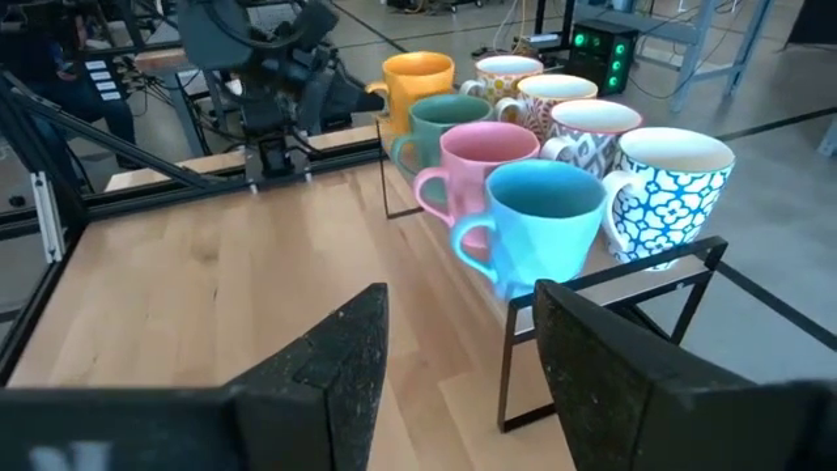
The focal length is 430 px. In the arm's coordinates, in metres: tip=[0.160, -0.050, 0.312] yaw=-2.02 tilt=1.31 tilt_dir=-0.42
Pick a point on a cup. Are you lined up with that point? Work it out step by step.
Cup: at (487, 144)
Spot straight below the gripper: below the image
Gap right in the image ≈ 0.047 m
Gap up in the image ≈ 0.306 m
Image right, in the arm's axes = (cos(yaw), sin(yaw)) = (cos(-2.02), sin(-2.02)) = (-0.434, -0.901)
Image up, in the arm's axes = (-sin(yaw), cos(yaw)) = (0.901, -0.434)
Move = gap right · image right + gap up · image up = 0.047 · (-0.434, -0.901) + 0.306 · (0.901, -0.434) = (0.255, -0.175) m
Goal = tip + move = (0.160, -0.050) + (0.255, -0.175) = (0.415, -0.225) m
Distance to move = √(0.255² + (-0.175)²) = 0.309 m
Lined up (within 0.02 m)? 0.309 ≥ 0.02, so no
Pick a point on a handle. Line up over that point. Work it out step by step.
Handle: at (480, 220)
Spot straight below the gripper: below the image
Gap right in the image ≈ 0.027 m
Gap up in the image ≈ 0.184 m
Image right, in the arm's axes = (cos(yaw), sin(yaw)) = (cos(-2.02), sin(-2.02)) = (-0.434, -0.901)
Image up, in the arm's axes = (-sin(yaw), cos(yaw)) = (0.901, -0.434)
Move = gap right · image right + gap up · image up = 0.027 · (-0.434, -0.901) + 0.184 · (0.901, -0.434) = (0.154, -0.104) m
Goal = tip + move = (0.160, -0.050) + (0.154, -0.104) = (0.314, -0.154) m
Distance to move = √(0.154² + (-0.104)²) = 0.186 m
Lined up already (within 0.02 m)? 0.186 ≥ 0.02, so no
